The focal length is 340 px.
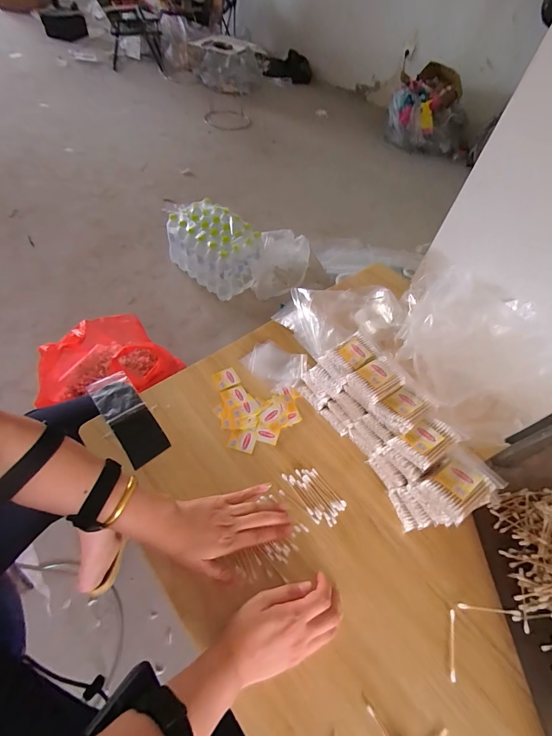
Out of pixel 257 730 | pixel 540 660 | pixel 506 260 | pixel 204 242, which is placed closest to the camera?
pixel 257 730

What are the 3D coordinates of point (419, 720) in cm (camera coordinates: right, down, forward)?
(16.1, 39.6, 37.7)

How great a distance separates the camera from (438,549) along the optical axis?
47.9 cm

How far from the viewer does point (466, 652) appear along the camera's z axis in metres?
0.418

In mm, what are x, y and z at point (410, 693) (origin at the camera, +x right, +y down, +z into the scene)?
(156, 377, 389)

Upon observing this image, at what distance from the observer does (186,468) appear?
524 mm

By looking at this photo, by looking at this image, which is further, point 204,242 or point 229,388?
point 204,242

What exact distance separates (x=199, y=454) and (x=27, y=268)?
4.829 ft

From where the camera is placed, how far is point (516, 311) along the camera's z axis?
2.129 ft

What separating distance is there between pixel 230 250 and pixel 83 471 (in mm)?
1155

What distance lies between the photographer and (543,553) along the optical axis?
45.8cm

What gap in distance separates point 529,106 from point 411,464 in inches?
23.56

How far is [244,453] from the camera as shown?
54.5 cm

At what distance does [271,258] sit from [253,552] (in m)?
1.303

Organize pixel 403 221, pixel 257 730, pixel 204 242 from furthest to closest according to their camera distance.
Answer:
pixel 403 221
pixel 204 242
pixel 257 730

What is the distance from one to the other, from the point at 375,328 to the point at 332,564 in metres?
0.421

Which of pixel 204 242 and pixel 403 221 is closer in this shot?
pixel 204 242

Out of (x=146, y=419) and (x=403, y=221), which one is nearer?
(x=146, y=419)

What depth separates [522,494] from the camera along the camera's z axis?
519mm

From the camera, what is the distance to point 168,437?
55.4 centimetres

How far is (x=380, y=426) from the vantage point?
0.499 meters

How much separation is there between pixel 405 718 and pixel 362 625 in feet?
0.297

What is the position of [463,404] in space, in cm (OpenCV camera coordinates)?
(31.8, 6.2, 56.9)
